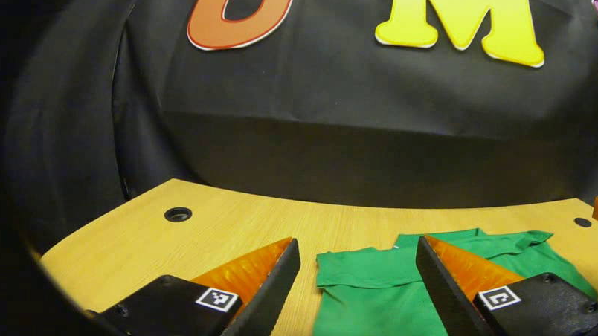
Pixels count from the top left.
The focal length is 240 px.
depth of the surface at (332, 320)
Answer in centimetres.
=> 19 centimetres
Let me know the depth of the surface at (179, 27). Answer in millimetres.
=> 427 millimetres
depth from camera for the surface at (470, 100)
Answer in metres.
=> 0.30 metres
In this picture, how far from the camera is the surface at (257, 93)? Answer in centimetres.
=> 41 centimetres
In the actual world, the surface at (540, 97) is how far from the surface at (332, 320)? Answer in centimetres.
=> 51 centimetres
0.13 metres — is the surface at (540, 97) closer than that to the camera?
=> no
